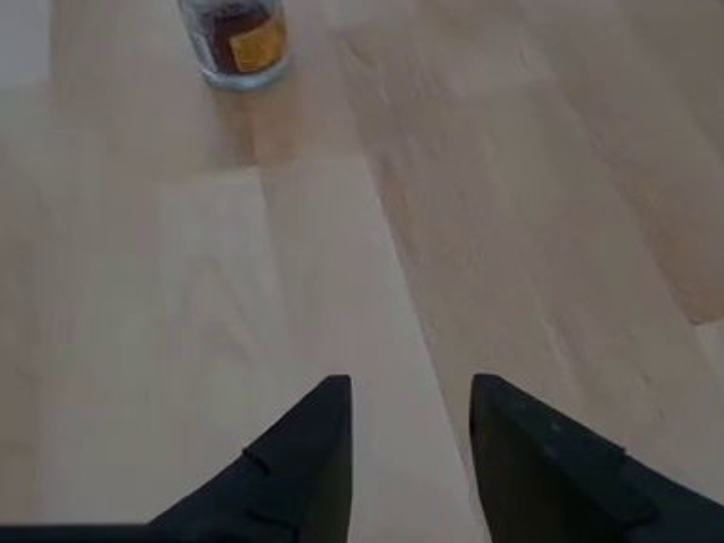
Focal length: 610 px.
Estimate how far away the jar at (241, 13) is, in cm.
23.9
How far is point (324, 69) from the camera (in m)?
0.269
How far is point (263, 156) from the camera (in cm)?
24.8
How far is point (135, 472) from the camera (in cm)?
19.2
